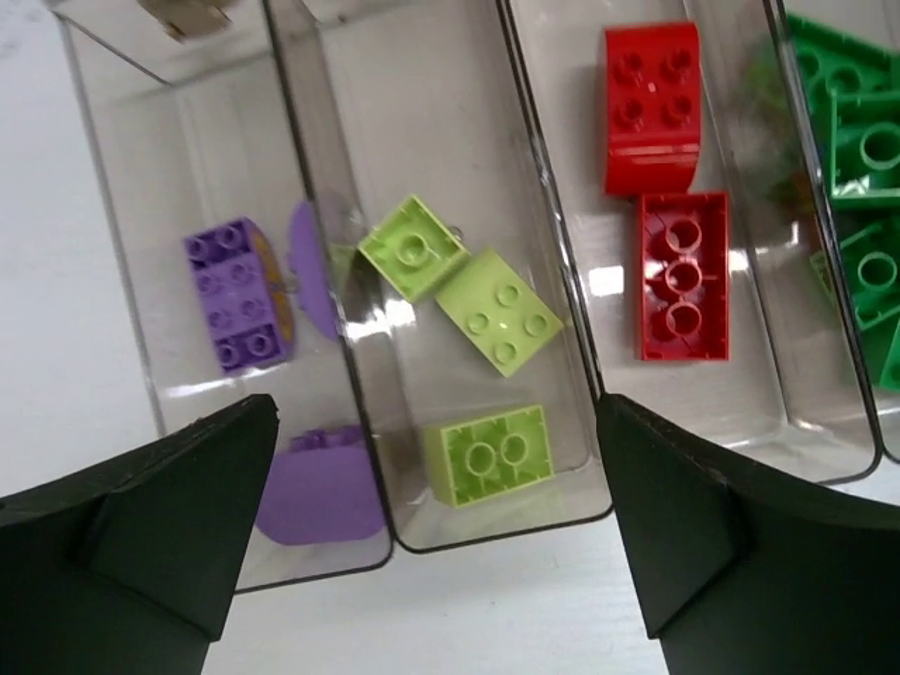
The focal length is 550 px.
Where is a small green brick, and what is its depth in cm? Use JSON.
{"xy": [501, 315], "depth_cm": 21.9}
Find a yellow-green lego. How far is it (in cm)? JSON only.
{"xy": [492, 456], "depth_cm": 21.7}
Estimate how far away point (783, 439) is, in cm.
22.6
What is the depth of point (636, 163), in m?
0.19
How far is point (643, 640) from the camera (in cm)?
23.6
